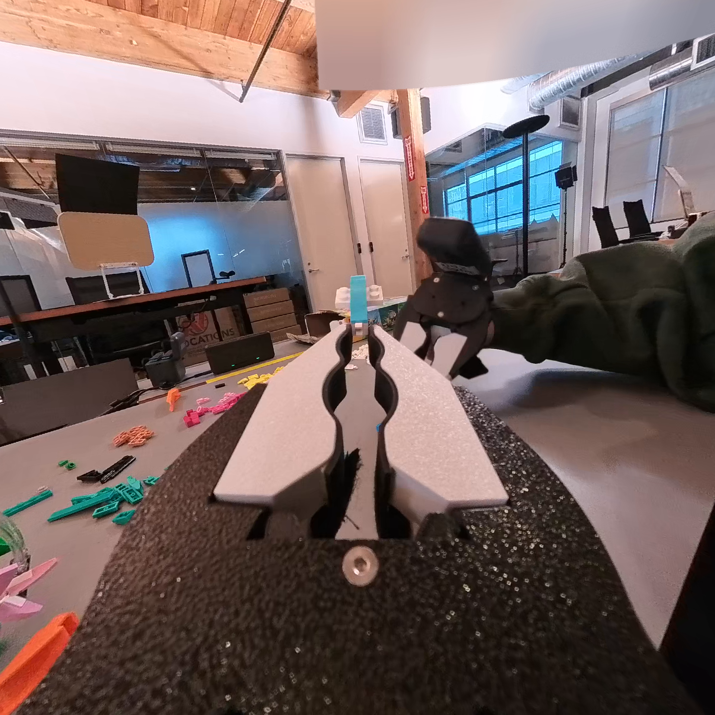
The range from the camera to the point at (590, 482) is 20 centimeters.
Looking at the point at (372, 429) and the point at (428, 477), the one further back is the point at (372, 429).
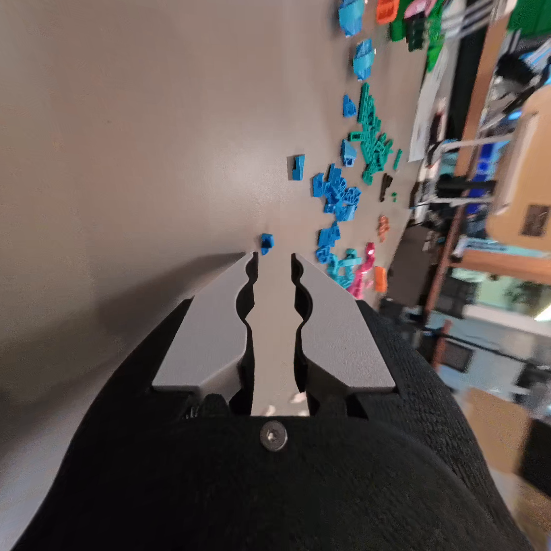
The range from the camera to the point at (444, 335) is 146 centimeters.
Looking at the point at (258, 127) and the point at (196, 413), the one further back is the point at (258, 127).
